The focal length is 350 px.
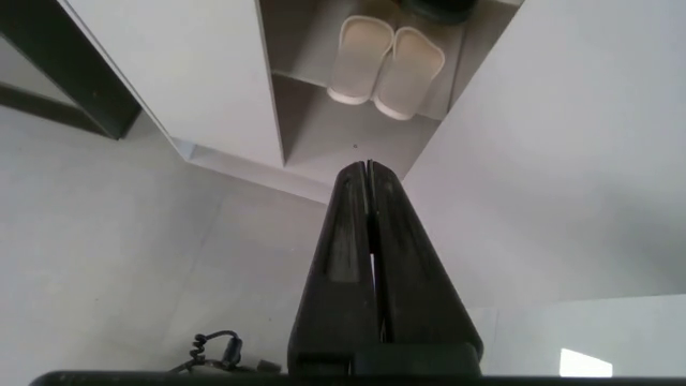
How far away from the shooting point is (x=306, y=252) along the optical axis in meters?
0.915

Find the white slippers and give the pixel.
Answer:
(386, 54)

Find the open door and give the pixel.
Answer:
[557, 161]
